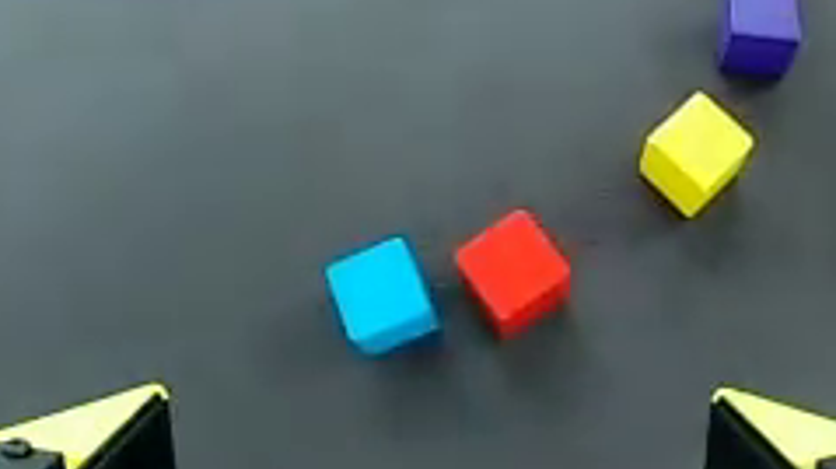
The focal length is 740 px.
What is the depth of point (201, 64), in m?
0.349
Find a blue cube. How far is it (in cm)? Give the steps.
Location: (379, 295)
Opposite edges: (336, 316), (424, 281)
Apparent span = √((424 − 336)² + (316 − 281)²) = 95 px
Real span ≈ 3.3 cm
Distance = focal length × real span / apparent span = 740 × 3.3 / 95 = 25.7 cm
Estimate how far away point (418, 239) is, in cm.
29.2
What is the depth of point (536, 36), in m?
0.329
